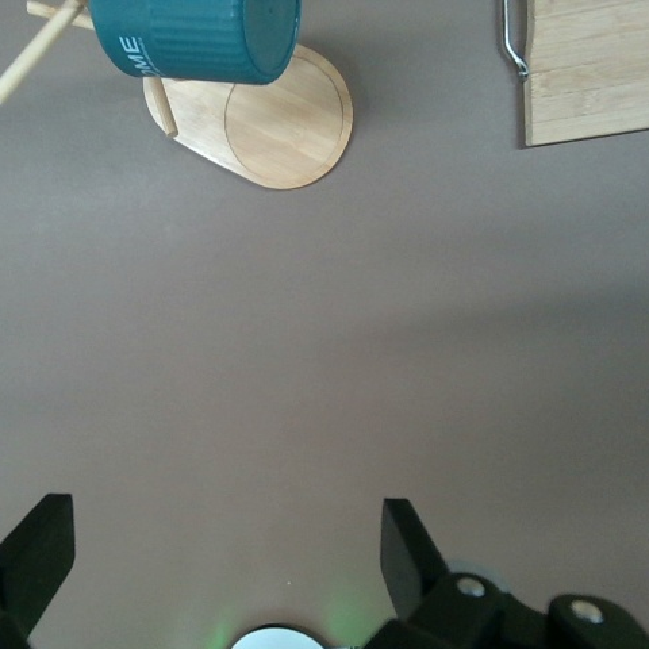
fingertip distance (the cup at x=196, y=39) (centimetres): 24.9
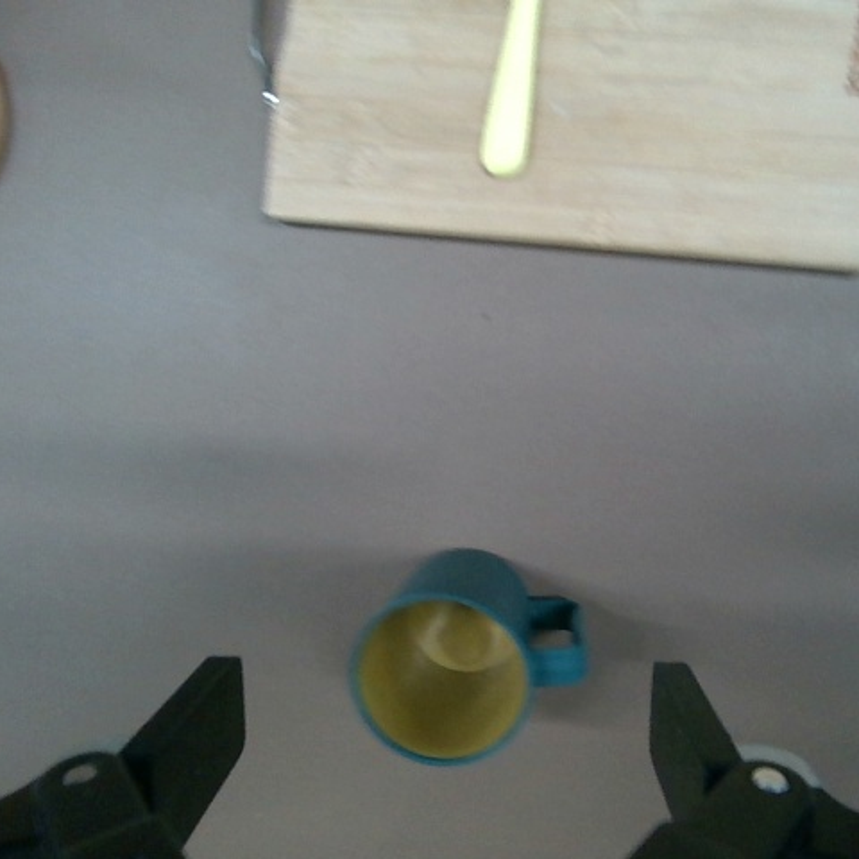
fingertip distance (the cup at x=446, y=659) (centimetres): 22.5
